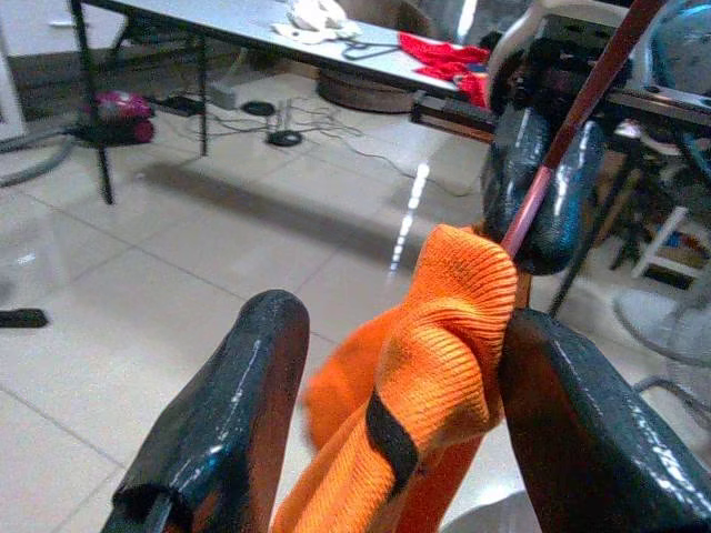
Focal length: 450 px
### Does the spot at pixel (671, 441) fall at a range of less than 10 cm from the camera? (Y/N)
Y

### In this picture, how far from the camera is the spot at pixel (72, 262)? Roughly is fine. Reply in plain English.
The distance from the camera to the spot at pixel (72, 262) is 121 cm.

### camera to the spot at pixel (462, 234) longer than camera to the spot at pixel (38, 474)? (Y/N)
N

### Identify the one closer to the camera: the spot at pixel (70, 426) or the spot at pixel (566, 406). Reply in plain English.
When the spot at pixel (70, 426) and the spot at pixel (566, 406) are compared by distance to the camera, the closer is the spot at pixel (566, 406).

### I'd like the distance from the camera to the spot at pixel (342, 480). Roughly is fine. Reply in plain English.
In camera coordinates, the spot at pixel (342, 480) has a depth of 8 cm.

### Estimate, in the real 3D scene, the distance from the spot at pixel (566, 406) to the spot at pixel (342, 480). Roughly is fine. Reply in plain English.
The distance of the spot at pixel (566, 406) from the spot at pixel (342, 480) is about 4 cm.

